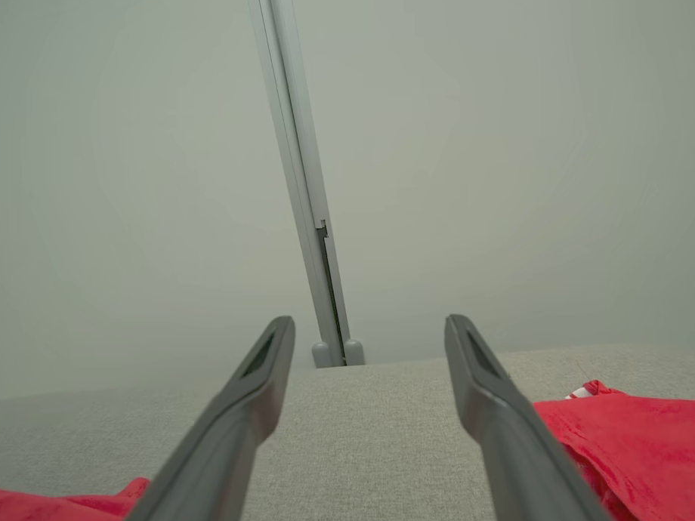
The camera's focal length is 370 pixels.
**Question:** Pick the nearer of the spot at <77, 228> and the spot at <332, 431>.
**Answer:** the spot at <332, 431>

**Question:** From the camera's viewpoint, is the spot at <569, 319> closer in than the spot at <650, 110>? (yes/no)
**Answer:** no

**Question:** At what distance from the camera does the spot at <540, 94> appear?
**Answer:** about 63.3 cm

